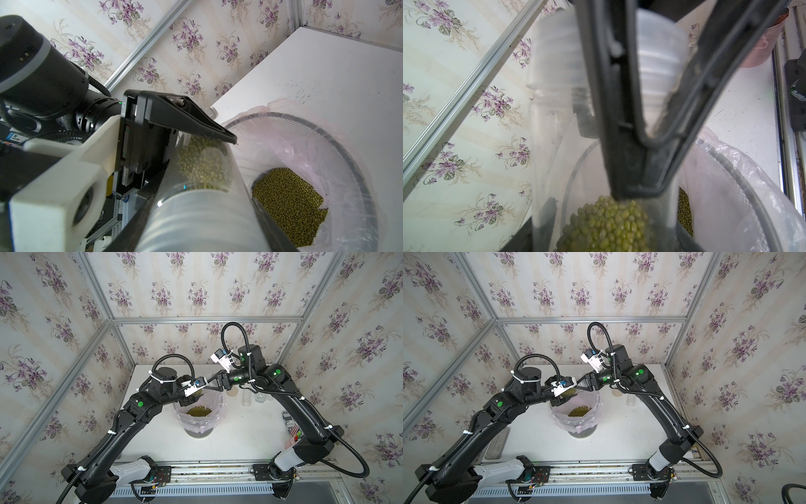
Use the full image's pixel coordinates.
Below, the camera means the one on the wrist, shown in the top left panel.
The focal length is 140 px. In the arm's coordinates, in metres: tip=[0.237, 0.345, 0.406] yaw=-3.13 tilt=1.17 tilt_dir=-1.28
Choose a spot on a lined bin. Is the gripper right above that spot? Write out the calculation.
Lined bin: pixel (326, 129)
Spot straight below the gripper: (287, 228)
Offset right in the image ~ 0.110 m
Offset up in the image ~ 0.090 m
Image right, in the arm's axes = (cos(yaw), sin(yaw)) = (cos(-3.13), sin(-3.13)) = (-1.000, -0.012)
Image up, in the arm's axes = (-sin(yaw), cos(yaw)) = (0.012, -1.000)
Move = offset right * image right + offset up * image up = 0.110 * (-1.000, -0.012) + 0.090 * (0.012, -1.000) = (-0.109, -0.091) m
Goal = tip + move = (0.237, 0.345) + (-0.109, -0.091) = (0.128, 0.254) m
Distance to move = sqrt((-0.109)**2 + (-0.091)**2) = 0.142 m
Lined up (within 0.02 m)? 0.142 >= 0.02, so no
